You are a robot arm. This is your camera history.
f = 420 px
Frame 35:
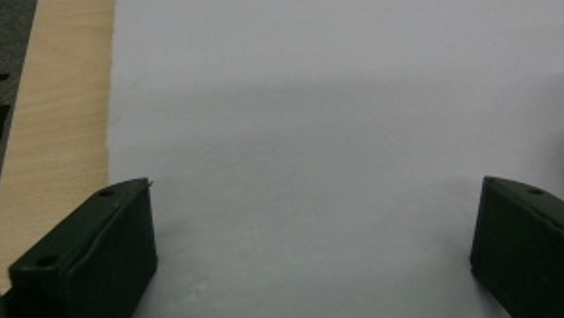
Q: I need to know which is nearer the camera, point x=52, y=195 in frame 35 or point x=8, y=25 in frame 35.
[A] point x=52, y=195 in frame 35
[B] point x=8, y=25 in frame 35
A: A
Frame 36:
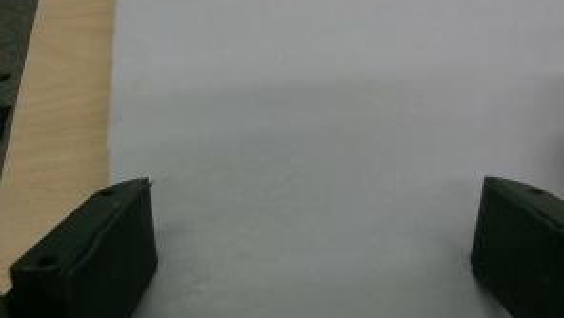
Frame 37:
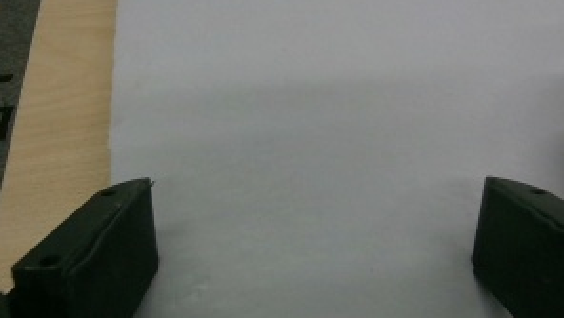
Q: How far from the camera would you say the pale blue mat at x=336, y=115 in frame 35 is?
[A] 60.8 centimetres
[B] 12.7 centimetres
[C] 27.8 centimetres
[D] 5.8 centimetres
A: B
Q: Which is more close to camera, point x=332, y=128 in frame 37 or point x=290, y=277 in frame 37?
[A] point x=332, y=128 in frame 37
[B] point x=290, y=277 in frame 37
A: B
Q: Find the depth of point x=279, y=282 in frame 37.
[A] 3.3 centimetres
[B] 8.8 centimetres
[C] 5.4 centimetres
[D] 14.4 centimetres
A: B
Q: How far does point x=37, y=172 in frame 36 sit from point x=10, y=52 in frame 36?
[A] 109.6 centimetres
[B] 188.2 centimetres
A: A
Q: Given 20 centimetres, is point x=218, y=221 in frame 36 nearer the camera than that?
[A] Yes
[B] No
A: A
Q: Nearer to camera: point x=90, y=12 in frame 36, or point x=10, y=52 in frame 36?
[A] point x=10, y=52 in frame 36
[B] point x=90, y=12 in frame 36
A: B
